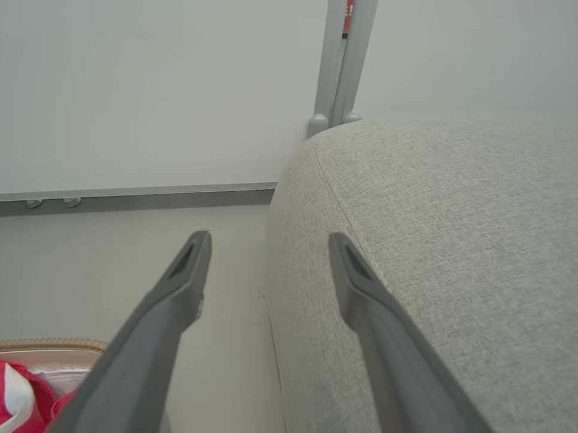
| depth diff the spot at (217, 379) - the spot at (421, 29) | -126 mm |
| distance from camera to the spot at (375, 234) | 202 mm |
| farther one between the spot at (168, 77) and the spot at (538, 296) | The spot at (168, 77) |
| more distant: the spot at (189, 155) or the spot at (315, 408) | The spot at (189, 155) |
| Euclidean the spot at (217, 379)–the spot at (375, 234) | 359 mm |
